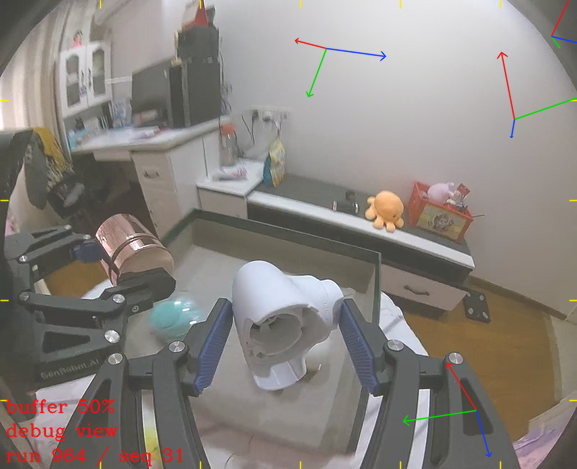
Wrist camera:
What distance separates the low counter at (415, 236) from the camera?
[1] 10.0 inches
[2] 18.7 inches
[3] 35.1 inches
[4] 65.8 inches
3
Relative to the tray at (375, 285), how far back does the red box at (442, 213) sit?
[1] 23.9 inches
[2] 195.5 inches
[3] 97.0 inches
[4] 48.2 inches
1
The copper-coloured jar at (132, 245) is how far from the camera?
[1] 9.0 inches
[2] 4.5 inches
2
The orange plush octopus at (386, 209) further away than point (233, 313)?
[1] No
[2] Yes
2
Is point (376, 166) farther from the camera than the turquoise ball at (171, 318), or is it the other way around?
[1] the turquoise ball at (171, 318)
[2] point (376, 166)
2
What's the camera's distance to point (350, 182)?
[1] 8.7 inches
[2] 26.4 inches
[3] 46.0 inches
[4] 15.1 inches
3
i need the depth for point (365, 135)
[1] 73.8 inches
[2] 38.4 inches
2
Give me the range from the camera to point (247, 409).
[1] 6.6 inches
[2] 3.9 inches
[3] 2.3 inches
1
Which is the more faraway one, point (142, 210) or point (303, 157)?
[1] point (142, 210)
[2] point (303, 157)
1
